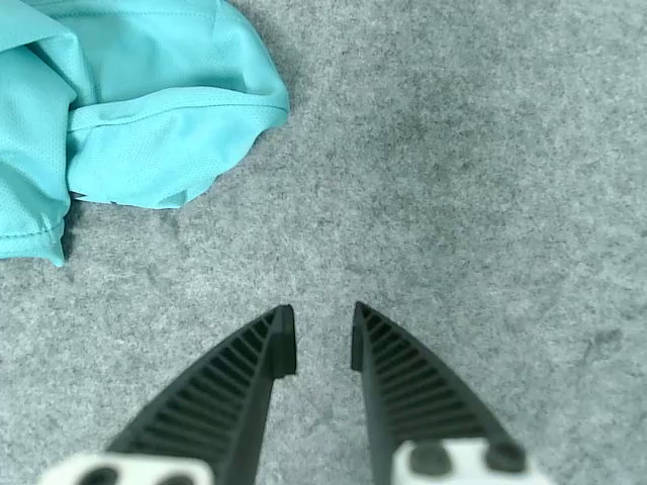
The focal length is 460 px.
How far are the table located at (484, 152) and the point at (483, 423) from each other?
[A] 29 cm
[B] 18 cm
[B]
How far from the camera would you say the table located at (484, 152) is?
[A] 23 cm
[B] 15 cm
[A]
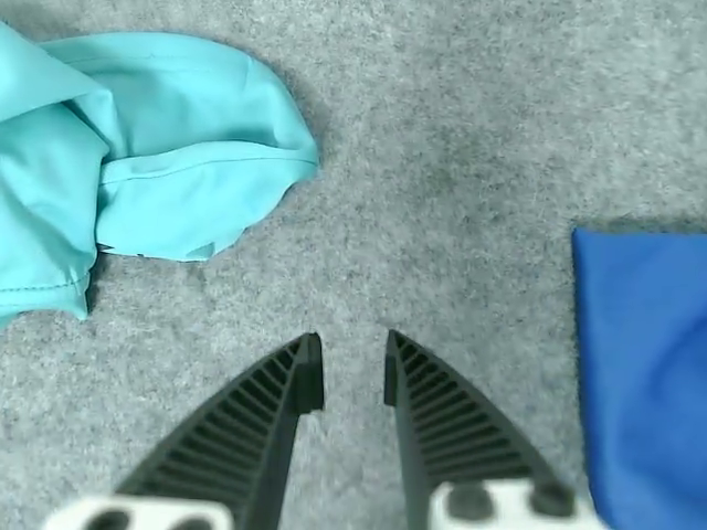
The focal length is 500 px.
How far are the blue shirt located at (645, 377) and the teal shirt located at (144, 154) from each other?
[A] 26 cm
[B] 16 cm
[A]
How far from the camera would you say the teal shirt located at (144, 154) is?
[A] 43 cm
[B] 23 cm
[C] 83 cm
[B]
